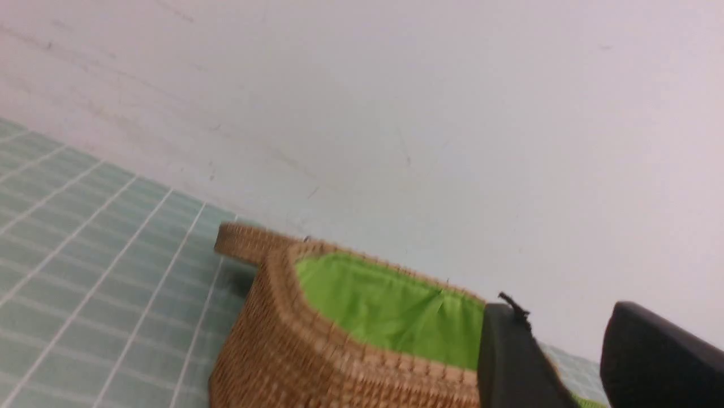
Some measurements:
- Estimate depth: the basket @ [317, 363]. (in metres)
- Roughly 0.310m
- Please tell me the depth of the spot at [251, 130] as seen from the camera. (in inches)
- Roughly 26.5in
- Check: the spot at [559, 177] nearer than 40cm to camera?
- No
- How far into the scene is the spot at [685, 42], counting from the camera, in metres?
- Roughly 0.684m
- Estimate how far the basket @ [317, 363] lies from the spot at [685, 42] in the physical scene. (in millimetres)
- Roughly 670mm
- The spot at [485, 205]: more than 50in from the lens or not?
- No
